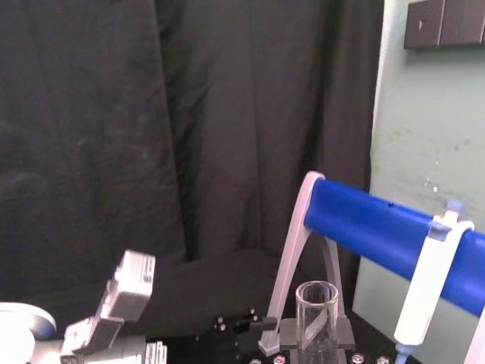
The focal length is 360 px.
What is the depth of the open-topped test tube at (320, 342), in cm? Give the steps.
Actual size ≈ 1.5 cm
Opposite edges: (297, 342), (336, 342)
Apparent size = 336 − 297 = 39 px
Depth = focal length × actual size / apparent size = 360 × 1.5 / 39 = 13.8 cm
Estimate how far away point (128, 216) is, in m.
0.724
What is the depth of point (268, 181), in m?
0.859
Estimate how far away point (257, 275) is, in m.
0.785
